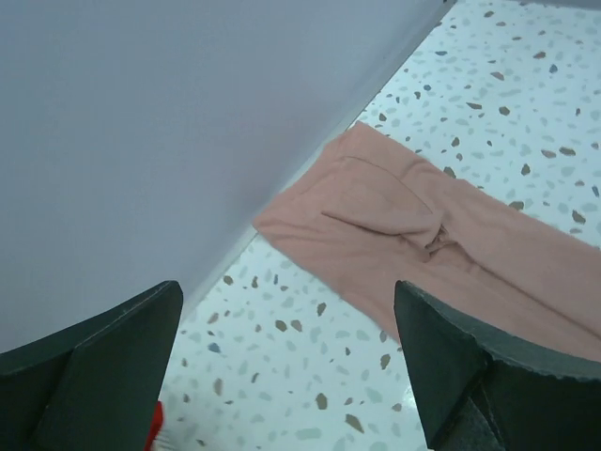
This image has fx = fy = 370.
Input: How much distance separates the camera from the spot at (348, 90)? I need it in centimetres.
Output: 62.4 centimetres.
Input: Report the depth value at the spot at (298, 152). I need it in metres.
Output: Looks like 0.602 metres.
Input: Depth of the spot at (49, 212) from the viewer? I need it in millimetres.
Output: About 355 millimetres.
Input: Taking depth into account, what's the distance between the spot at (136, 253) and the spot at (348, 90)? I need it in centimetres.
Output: Approximately 42.5 centimetres.
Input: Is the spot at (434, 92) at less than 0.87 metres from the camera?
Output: Yes
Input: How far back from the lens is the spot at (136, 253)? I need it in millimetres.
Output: Close to 457 millimetres.
